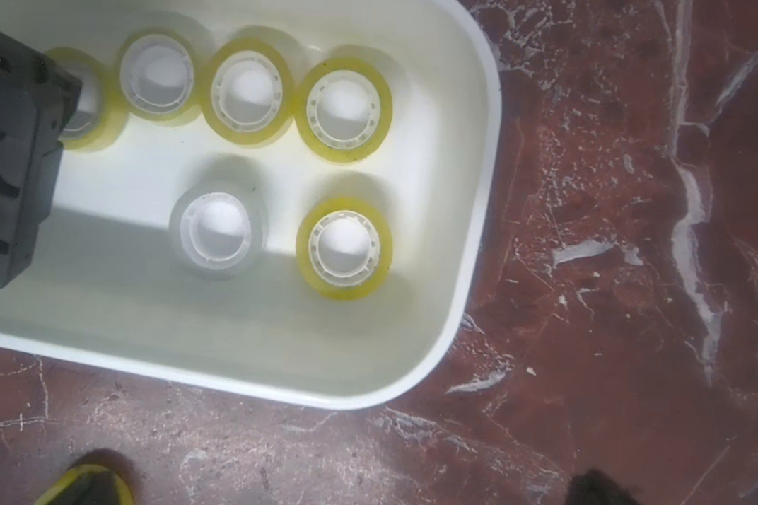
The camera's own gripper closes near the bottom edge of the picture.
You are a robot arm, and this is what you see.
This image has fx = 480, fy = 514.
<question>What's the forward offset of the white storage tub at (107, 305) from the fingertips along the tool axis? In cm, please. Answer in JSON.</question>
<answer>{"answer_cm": 12.8}</answer>
